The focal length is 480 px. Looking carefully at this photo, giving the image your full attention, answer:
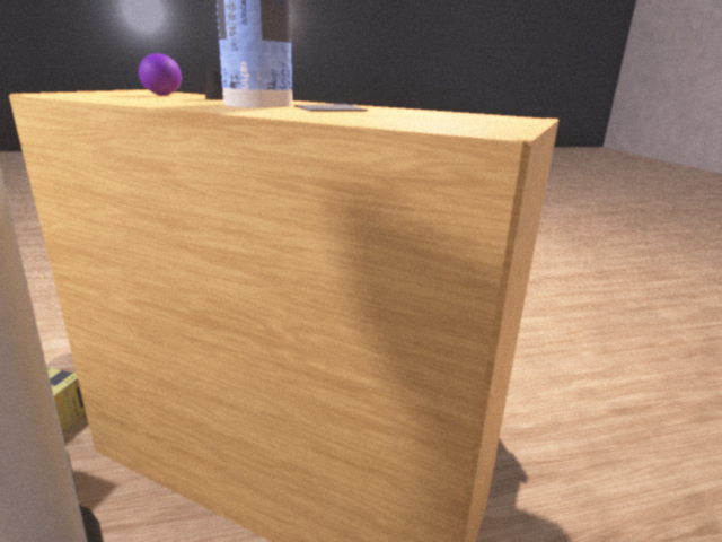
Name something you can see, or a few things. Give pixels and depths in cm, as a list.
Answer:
- ball (159, 75): 50.2 cm

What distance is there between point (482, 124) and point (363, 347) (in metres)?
0.193

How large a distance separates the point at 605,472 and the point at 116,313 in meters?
0.648

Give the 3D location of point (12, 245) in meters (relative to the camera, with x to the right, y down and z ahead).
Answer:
(-0.197, -0.014, 0.269)

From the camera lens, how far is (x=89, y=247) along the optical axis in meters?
0.496

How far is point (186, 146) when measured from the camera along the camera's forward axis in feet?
1.280

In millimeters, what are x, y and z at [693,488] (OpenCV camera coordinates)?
(434, 284, 622)

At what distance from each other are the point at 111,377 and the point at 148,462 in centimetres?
12.0

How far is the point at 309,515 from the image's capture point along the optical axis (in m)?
0.486

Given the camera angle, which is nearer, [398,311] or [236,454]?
[398,311]

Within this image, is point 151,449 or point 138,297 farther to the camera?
point 151,449

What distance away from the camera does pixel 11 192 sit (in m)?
1.852

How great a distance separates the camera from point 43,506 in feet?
1.025

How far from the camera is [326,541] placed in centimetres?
48.8

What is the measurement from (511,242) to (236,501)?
0.434 metres

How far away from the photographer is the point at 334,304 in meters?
0.378

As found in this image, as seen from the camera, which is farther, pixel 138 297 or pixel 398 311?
pixel 138 297

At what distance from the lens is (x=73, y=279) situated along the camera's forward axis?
529 millimetres
